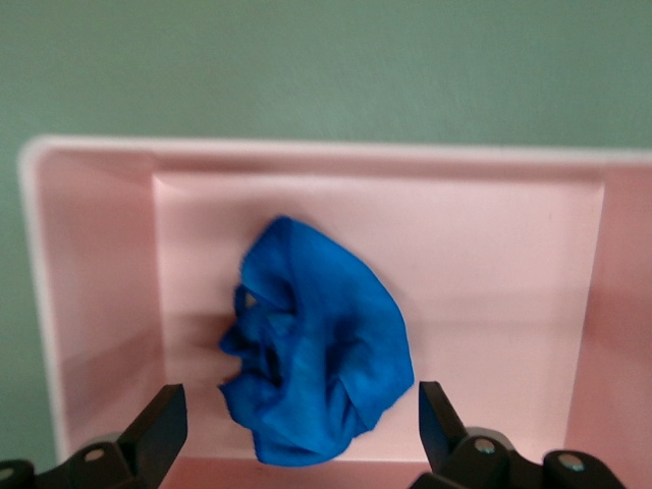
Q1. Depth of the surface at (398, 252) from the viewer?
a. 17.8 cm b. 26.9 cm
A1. b

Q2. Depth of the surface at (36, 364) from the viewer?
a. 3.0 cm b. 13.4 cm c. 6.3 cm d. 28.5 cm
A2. d

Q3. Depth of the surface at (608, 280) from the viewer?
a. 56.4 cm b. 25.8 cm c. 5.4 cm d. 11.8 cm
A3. b

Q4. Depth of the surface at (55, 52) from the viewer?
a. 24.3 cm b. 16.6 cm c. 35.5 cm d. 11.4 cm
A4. a

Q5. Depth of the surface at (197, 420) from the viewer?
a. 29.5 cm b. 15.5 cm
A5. a

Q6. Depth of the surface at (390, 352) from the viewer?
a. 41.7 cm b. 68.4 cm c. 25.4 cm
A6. c

